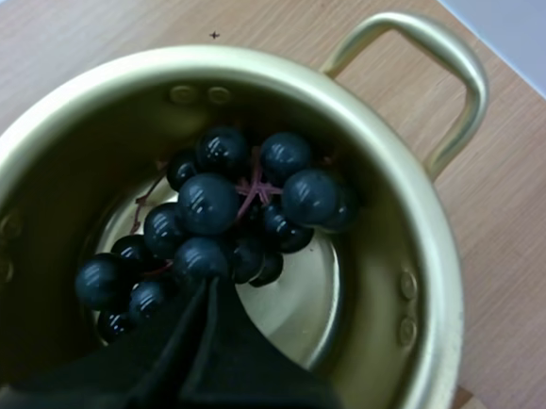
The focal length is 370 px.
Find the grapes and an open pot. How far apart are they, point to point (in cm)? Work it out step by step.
Grapes: at (223, 205), depth ≈ 11.9 cm
Open pot: at (232, 55), depth ≈ 12.4 cm
Difference in the image plane ≈ 5.1 cm
Depth difference = 12.4 − 11.9 = 0.5 cm
Total distance = √(difference in the image plane² + depth difference²) = √(5.1² + 0.5²) = 5.1 cm
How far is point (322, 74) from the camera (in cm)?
12.4
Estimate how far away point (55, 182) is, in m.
0.138
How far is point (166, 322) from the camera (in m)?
0.080
